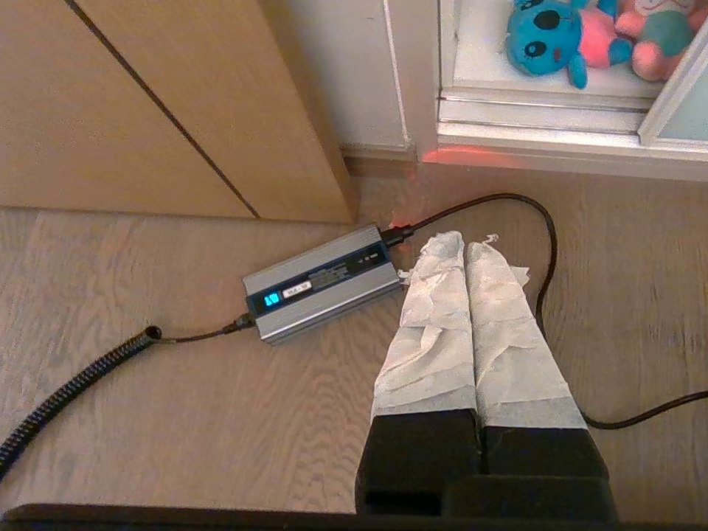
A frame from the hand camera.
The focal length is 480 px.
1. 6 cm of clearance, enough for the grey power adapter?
No.
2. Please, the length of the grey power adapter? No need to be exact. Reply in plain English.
It measures roughly 22 cm.
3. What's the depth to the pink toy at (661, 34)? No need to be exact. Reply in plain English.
Looks like 71 cm.
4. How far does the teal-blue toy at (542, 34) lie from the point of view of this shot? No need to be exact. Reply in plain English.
The teal-blue toy at (542, 34) sits about 71 cm away.
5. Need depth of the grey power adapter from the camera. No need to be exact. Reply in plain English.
I'd estimate 72 cm.
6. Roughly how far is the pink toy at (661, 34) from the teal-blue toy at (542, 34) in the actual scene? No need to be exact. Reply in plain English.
It's about 18 cm.
